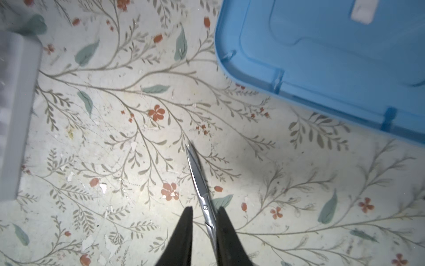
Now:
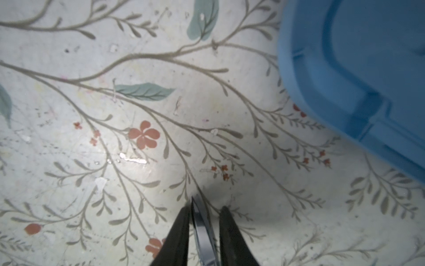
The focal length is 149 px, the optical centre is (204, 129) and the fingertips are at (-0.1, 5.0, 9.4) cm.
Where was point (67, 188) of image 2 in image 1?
[115, 151]
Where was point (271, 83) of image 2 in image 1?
[220, 74]
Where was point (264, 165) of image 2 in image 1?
[227, 121]
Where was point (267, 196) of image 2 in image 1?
[234, 143]
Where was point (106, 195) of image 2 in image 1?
[136, 153]
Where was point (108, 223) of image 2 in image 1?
[137, 174]
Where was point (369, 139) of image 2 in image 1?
[282, 93]
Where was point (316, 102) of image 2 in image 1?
[244, 78]
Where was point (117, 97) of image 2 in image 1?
[142, 94]
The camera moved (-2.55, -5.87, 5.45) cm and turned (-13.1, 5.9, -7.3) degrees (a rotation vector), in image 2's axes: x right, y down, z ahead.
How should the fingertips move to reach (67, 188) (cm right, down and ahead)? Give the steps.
Same point in image 1: (115, 151)
Lens distortion: small
Without the rotation = (115, 151) rotated by (13.1, -5.9, 7.3) degrees = (93, 104)
Parallax in y = 104 − 188 = -84 px
Pixels from centre = 104 − 129 = -25 px
Depth = (focal length × move down − pixels from centre × move ahead) ÷ parallax = (149 × (-5.87) − (-25) × 5.45) ÷ (-84) = (-874.63 − (-136.25)) ÷ (-84) = -738.38 ÷ (-84) = 8.8 cm
Right of the camera ≈ -8.1 cm
Down from the camera ≈ 3.3 cm
From the fingertips = (right, down, depth) − fingertips = (-8.1, 3.3, 8.8) − (-0.1, 5.0, 9.4) = (-8.0, -1.7, -0.6) cm
Between the fingers? no
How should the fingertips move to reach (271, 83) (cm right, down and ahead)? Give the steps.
Same point in image 1: (220, 74)
Lens distortion: small
Without the rotation = (220, 74) rotated by (13.1, -5.9, 7.3) degrees = (216, 34)
Parallax in x = 216 − 271 = -55 px
Pixels from centre = 216 − 204 = 12 px
Depth = (focal length × move right − pixels from centre × move ahead) ÷ parallax = (149 × (-2.55) − 12 × 5.45) ÷ (-55) = (-379.95 − 65.4) ÷ (-55) = -445.35 ÷ (-55) = 8.1 cm
Right of the camera = (x − centre x) × depth ÷ focal length = (271 − 204) × 8.1 ÷ 149 = 3.6 cm
Down from the camera = (y − centre y) × depth ÷ focal length = (83 − 129) × 8.1 ÷ 149 = -2.5 cm
From the fingertips = (right, down, depth) − fingertips = (3.6, -2.5, 8.1) − (-0.1, 5.0, 9.4) = (3.7, -7.5, -1.3) cm
Between the fingers? no
